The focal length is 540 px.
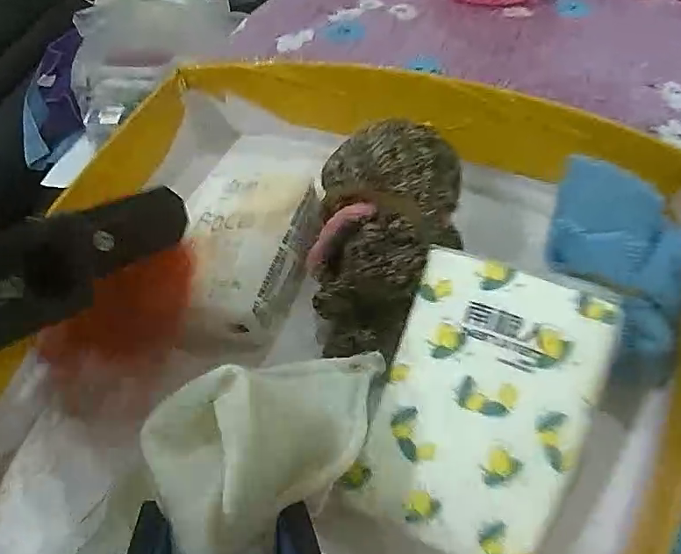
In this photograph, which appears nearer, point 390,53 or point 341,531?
point 341,531

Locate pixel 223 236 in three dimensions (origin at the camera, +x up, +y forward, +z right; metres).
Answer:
(0.016, 0.199, -0.043)

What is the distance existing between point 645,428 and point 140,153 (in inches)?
8.59

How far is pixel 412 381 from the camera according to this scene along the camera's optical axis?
0.431 ft

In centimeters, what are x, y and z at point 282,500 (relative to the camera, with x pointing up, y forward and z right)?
(-4.8, 10.8, -1.2)

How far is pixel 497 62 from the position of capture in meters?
0.253

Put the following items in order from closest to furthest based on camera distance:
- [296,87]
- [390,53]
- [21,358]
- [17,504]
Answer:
1. [17,504]
2. [21,358]
3. [296,87]
4. [390,53]

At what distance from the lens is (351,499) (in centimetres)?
12.9

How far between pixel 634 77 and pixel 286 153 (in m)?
0.182

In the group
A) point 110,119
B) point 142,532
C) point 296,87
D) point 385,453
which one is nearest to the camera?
point 142,532

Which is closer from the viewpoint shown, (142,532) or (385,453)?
(142,532)

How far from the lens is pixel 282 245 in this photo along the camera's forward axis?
0.192m

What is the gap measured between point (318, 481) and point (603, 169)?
0.117 metres

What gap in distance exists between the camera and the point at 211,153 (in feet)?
0.789

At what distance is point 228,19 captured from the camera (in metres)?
0.842

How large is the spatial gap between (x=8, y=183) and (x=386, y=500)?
38.26 inches

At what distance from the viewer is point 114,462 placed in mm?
160

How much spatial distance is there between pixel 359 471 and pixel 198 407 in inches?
1.75

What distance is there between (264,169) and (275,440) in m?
0.136

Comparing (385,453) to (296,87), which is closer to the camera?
(385,453)

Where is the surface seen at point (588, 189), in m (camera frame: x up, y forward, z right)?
(0.027, 0.143, 0.072)

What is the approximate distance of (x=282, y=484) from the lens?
109 millimetres

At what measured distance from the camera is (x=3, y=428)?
17.3cm
